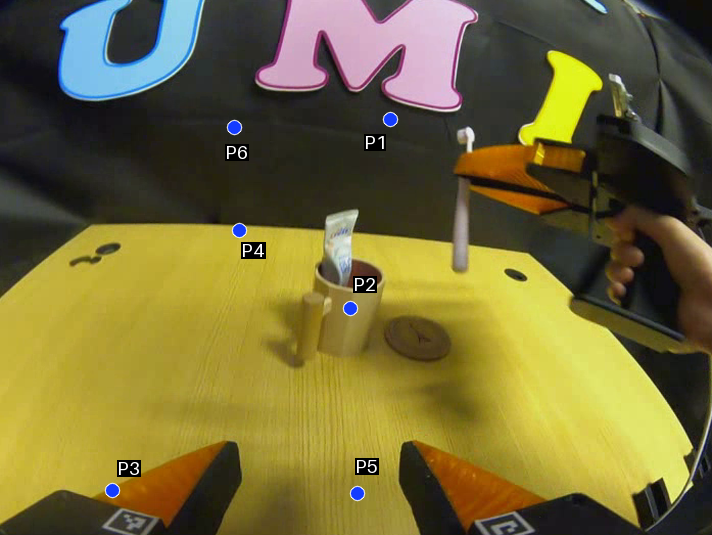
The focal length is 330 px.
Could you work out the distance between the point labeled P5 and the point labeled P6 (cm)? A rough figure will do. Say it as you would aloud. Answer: Sixty-one centimetres.
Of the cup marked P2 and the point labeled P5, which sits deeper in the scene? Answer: The cup marked P2.
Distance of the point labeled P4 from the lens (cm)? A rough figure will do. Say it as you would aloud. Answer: Sixty-four centimetres.
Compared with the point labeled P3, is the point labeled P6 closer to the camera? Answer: No.
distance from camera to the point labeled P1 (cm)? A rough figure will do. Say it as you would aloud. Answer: Fifty-two centimetres.
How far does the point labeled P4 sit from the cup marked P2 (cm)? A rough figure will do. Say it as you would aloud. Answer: Forty-one centimetres.
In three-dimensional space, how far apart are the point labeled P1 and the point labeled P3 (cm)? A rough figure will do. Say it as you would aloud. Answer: Sixty-two centimetres.
